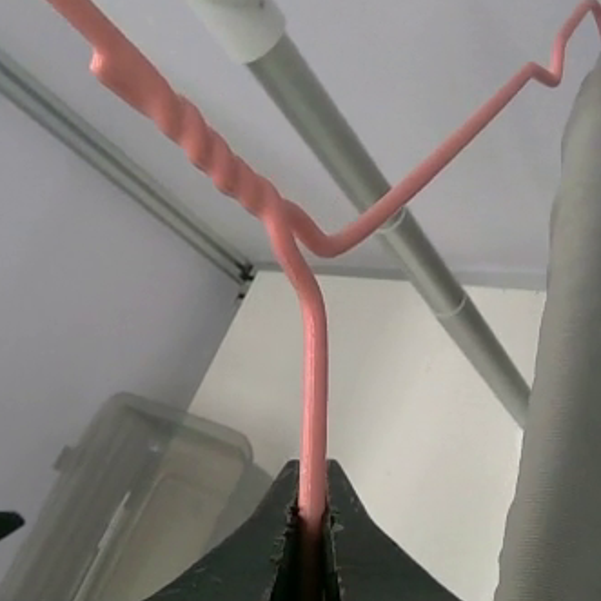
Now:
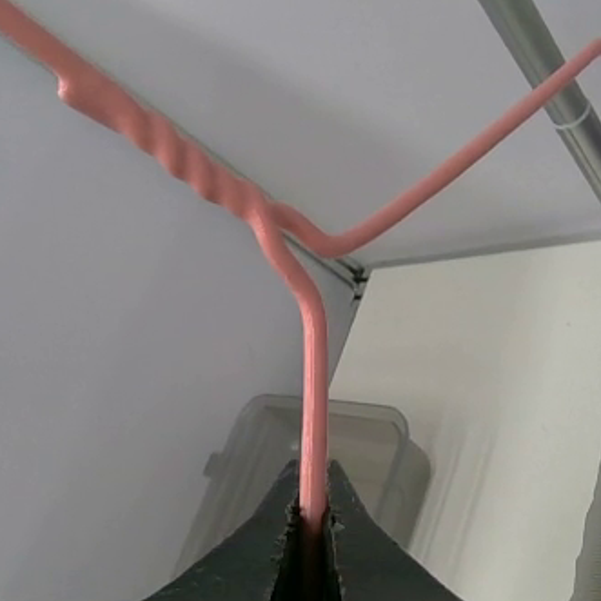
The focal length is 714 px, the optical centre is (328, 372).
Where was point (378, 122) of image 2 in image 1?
[258, 135]
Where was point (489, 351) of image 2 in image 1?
[352, 380]
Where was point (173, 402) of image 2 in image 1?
[27, 392]
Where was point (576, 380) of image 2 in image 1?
[426, 427]
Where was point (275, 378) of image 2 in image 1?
[144, 372]
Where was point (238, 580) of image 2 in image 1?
on the gripper
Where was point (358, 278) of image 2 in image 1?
[245, 276]
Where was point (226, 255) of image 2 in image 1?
[101, 240]
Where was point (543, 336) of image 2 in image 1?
[404, 375]
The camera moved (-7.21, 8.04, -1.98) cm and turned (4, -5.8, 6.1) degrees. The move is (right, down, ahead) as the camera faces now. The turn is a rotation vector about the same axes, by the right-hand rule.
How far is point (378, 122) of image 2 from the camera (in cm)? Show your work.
In image 1: (258, 135)
Lens distortion: small
With the camera's turn undone = (258, 135) rotated by (-4, 5.8, -6.1) degrees = (310, 195)
Disparity in y = 195 - 122 = 73 px
Pixels from centre = 195 - 372 = -177 px
Depth = (focal length * move down - pixels from centre * move ahead) / disparity = (714 * 8.04 - (-177) * (-1.98)) / 73 = (5740.56 - 350.46) / 73 = 5390.1 / 73 = 73.8 cm
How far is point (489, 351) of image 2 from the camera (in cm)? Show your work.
In image 1: (352, 380)
Lens distortion: small
With the camera's turn undone = (352, 380) rotated by (-4, 5.8, -6.1) degrees = (428, 424)
Disparity in y = 424 - 351 = 73 px
Pixels from centre = 424 - 372 = 52 px
Depth = (focal length * move down - pixels from centre * move ahead) / disparity = (714 * 8.04 - 52 * (-1.98)) / 73 = (5740.56 - (-102.96)) / 73 = 5843.52 / 73 = 80.0 cm
